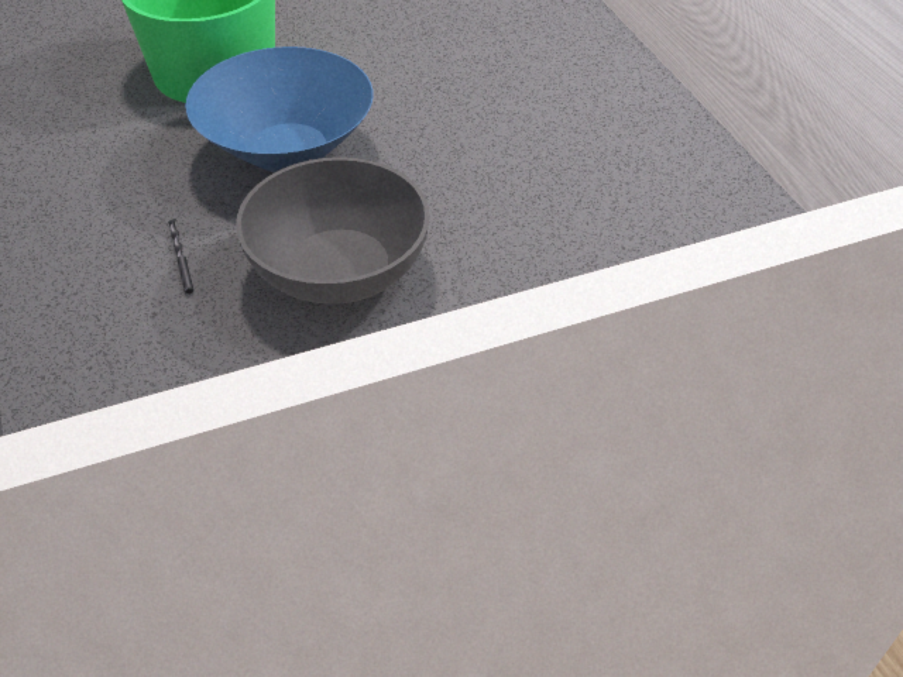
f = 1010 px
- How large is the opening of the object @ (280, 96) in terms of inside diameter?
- 12.8 centimetres
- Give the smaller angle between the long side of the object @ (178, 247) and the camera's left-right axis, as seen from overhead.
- 71°
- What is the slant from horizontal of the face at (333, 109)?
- 48°
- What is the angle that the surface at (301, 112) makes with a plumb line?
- 43°
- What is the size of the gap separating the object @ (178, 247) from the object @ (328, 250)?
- 4.4 centimetres
